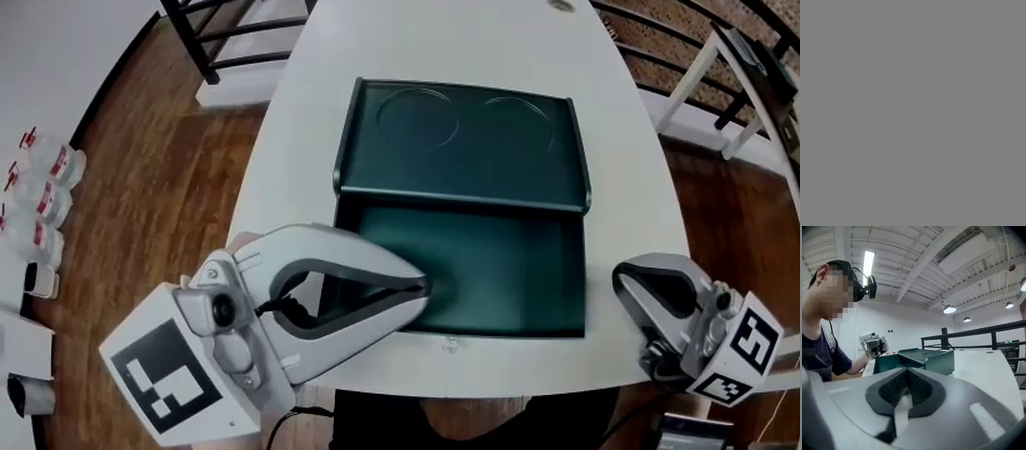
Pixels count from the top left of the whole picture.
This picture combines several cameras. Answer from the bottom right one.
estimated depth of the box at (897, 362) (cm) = 42
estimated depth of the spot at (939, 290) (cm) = 225
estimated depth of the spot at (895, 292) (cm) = 221
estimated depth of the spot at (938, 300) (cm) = 265
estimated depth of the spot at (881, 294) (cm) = 217
